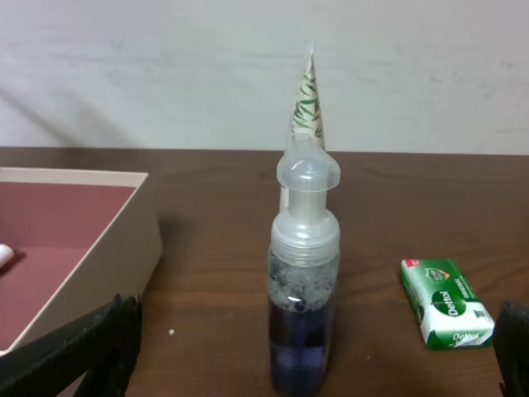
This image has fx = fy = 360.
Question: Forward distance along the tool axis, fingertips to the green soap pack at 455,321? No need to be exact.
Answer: About 14 cm.

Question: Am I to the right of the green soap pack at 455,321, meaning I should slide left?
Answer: No.

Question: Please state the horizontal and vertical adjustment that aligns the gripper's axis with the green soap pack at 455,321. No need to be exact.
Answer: 11 cm right, 14 cm down.

